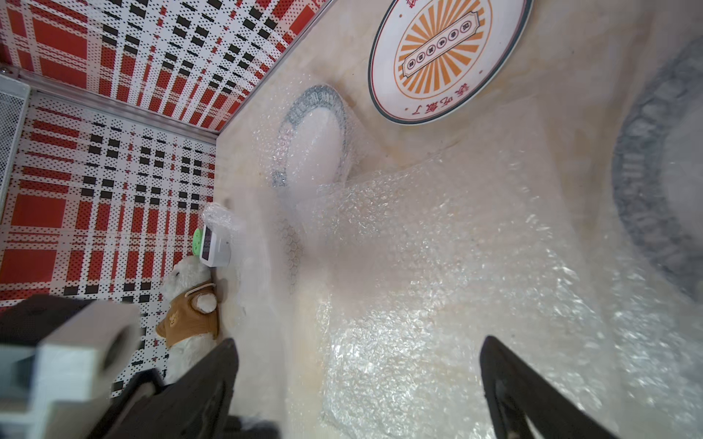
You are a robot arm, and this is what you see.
**Question:** Which is at less depth: the loose bubble wrap sheet @ <437, 266> or the spot at <121, 363>?
**Answer:** The spot at <121, 363>

**Question:** Need the closer of the spot at <175, 171> and the spot at <338, 63> to the camera.
**Answer:** The spot at <338, 63>

**Question:** What's the distance to the spot at <181, 315> from the camera position?
**Answer:** Around 59.1 cm

**Question:** Need the farther of the spot at <316, 30> and the spot at <308, 328> from the camera.
**Answer:** The spot at <316, 30>

**Question:** How far back from the lens is the spot at <436, 218>?
**Answer:** Around 25.2 cm

